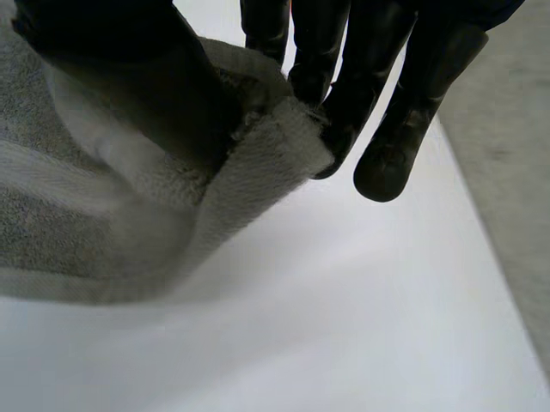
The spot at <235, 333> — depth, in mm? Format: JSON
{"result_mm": 308}
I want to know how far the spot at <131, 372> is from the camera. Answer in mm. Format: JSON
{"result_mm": 256}
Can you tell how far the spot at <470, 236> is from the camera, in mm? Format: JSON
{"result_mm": 582}
